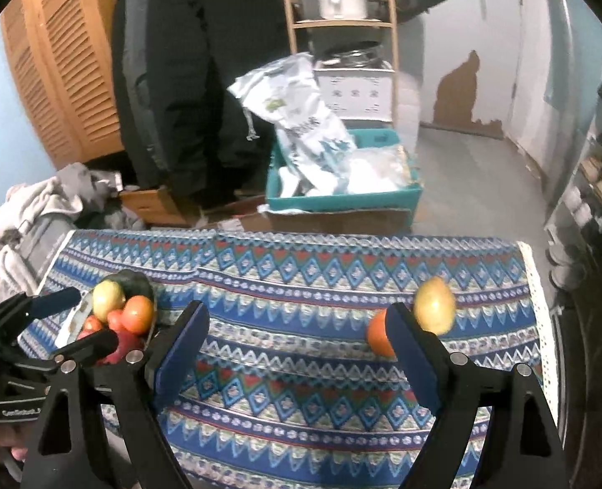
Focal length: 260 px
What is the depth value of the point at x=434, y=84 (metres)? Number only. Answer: 1.156
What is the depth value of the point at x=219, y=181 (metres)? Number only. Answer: 0.765
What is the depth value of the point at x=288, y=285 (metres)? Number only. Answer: 0.396
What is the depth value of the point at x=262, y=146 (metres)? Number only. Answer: 0.639
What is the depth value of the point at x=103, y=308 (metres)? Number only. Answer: 0.348
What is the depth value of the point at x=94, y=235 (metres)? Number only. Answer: 0.519
